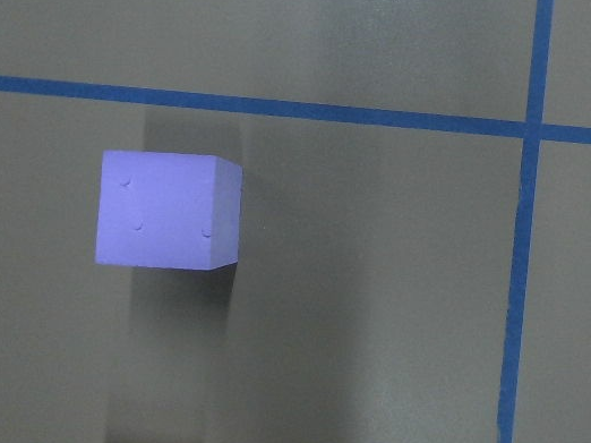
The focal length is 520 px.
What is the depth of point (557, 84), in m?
0.327
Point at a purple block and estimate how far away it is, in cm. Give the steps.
Position in the image: (170, 206)
Opposite edges: (99, 206), (239, 214)
Span in the image = sqrt((239 - 99)^2 + (214 - 206)^2) = 140 px
Actual span: about 8.0 cm
Depth = focal length * actual span / span in the image = 520 * 8.0 / 140 = 29.7 cm
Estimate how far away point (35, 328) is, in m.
0.337
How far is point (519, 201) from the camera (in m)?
0.326
